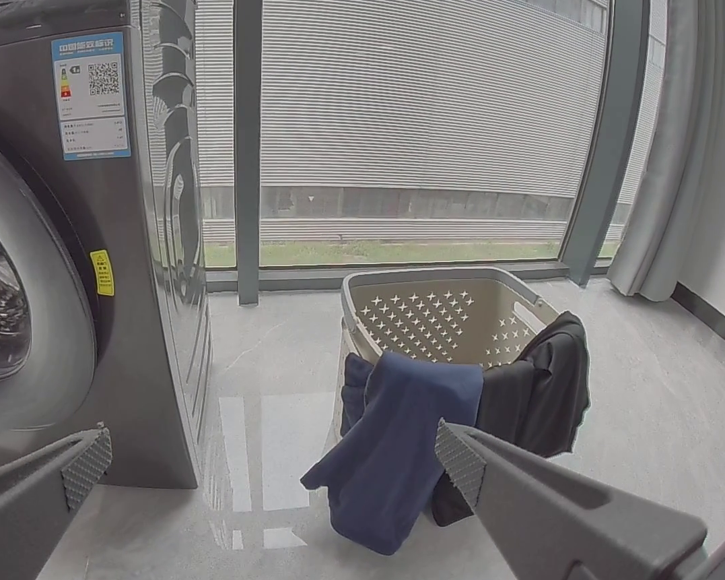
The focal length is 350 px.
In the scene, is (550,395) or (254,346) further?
(254,346)

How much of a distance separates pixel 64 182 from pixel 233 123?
0.669 metres

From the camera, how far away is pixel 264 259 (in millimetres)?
1209

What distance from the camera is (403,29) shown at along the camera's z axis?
938 mm

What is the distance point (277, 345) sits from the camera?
3.144 feet

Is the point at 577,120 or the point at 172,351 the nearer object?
the point at 172,351

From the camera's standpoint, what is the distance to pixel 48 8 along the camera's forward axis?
0.148 metres

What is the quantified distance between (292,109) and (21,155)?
0.882 metres

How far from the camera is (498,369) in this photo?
1.685 ft

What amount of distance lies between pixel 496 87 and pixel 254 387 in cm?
125.5

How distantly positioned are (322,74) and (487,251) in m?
0.984

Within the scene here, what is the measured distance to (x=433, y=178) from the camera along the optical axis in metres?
1.247

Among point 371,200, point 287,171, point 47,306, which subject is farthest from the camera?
point 371,200

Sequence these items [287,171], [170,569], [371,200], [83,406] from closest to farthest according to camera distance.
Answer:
[83,406]
[170,569]
[287,171]
[371,200]

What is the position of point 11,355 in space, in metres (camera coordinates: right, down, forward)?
(-0.464, 0.105, 0.319)

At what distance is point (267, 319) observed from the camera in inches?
41.36

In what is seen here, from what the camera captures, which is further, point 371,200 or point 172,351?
point 371,200

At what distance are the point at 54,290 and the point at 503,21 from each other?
145.0 cm

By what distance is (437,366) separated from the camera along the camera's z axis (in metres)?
0.452

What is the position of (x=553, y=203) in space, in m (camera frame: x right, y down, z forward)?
(0.863, -0.362, 1.501)

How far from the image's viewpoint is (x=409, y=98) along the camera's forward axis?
1.065 metres

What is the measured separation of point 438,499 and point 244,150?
89.4 centimetres

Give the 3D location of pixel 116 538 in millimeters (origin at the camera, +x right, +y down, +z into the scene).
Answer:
(-384, 446, 433)
